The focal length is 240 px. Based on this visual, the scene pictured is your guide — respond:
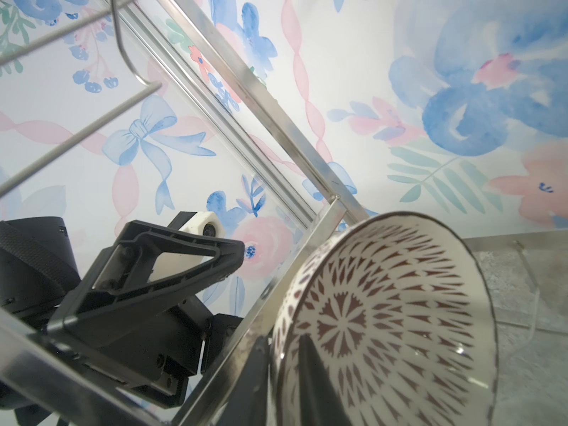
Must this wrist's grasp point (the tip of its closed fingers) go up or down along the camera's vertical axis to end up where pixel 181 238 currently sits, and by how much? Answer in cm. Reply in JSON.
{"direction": "up", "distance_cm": 3.6}

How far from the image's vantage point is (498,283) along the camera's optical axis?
20.0cm

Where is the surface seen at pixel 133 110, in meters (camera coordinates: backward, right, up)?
(-0.440, -0.279, 0.178)

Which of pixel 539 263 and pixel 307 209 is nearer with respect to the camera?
pixel 539 263

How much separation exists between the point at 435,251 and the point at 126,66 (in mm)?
556

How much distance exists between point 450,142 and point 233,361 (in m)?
0.235

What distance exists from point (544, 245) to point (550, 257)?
1.5cm

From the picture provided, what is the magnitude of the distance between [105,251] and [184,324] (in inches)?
3.53

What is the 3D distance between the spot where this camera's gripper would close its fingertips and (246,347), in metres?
0.040

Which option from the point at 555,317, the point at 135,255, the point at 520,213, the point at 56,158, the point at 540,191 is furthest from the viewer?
the point at 56,158

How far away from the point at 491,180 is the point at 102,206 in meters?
0.536

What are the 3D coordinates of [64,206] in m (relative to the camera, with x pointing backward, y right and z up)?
(-0.391, -0.363, 0.011)

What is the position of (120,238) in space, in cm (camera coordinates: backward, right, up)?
(-14.0, -9.7, -1.4)

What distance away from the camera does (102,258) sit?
131mm

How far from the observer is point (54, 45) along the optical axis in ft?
1.311

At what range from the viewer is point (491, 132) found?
0.608 ft

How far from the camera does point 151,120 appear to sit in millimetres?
451

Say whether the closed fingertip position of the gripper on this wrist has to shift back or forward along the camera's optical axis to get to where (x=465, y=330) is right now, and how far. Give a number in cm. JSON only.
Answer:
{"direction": "forward", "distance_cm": 2.3}

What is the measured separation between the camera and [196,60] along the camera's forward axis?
42.2 cm

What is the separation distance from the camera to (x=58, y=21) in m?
0.403

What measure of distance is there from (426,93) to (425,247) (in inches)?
5.88

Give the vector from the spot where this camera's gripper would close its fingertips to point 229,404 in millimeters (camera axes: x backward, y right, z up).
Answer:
(31, -13, 3)

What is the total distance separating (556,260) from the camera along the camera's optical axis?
0.184 metres

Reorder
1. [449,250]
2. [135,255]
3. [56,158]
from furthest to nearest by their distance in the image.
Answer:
[56,158], [135,255], [449,250]

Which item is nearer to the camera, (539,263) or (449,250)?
(449,250)

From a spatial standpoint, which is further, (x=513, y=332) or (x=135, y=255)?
(x=513, y=332)

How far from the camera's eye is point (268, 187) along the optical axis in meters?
0.529
